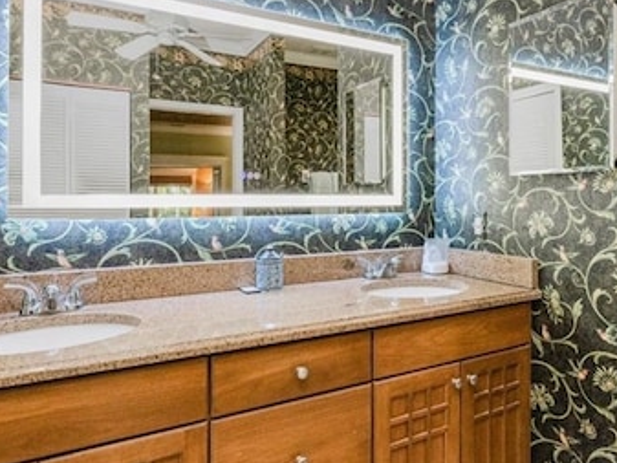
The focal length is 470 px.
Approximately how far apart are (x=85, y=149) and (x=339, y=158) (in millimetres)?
960

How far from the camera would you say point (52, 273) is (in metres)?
1.64

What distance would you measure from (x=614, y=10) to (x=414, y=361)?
1.29 m

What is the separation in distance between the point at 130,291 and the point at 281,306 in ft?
1.74

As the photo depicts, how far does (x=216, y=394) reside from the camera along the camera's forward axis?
48.6 inches

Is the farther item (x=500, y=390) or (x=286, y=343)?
(x=500, y=390)

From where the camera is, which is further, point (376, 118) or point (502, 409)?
point (376, 118)

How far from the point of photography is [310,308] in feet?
4.98

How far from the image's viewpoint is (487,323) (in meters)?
1.61

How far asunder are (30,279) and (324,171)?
110 centimetres

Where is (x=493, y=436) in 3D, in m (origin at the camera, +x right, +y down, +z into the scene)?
(0.66, 0.72, 1.63)

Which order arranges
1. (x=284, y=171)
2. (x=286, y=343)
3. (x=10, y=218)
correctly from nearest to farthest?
(x=286, y=343) < (x=10, y=218) < (x=284, y=171)

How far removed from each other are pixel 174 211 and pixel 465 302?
3.58ft

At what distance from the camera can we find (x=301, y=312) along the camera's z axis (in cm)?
147

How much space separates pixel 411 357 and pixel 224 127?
110 cm

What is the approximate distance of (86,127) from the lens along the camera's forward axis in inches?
66.7

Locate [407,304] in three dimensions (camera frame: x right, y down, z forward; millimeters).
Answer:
(330, 234, 1518)

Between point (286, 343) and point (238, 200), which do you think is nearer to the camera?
point (286, 343)

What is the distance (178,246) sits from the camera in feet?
6.04

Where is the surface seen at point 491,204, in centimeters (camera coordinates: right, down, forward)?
(78, -12, 192)

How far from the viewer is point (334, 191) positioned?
2072 millimetres

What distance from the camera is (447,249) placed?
2080 mm

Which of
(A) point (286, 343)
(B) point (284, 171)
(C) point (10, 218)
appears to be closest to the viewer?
(A) point (286, 343)
